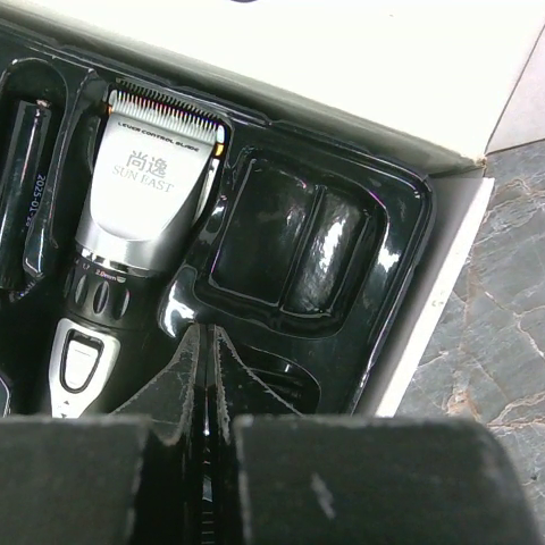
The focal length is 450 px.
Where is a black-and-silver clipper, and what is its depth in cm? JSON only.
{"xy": [156, 165], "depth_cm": 15.2}
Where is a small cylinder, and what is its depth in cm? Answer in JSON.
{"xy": [23, 181], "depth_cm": 14.9}
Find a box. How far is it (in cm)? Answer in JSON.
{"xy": [411, 80], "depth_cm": 12.1}
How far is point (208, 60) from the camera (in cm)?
12.6
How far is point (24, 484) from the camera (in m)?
0.031
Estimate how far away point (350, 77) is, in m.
0.123
